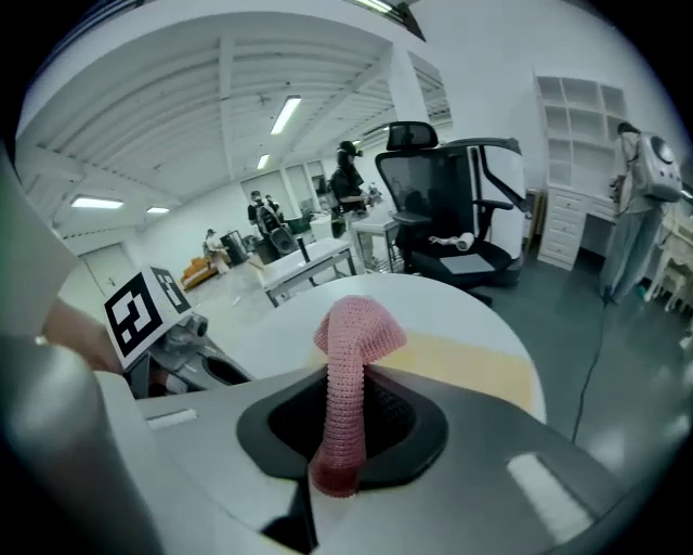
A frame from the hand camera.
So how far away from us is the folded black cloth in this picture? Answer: no folded black cloth visible
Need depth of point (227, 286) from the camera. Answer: 3.42 metres
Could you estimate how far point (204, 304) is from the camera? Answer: 3.01 metres
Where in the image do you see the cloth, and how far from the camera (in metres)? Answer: (350, 348), 0.09 metres
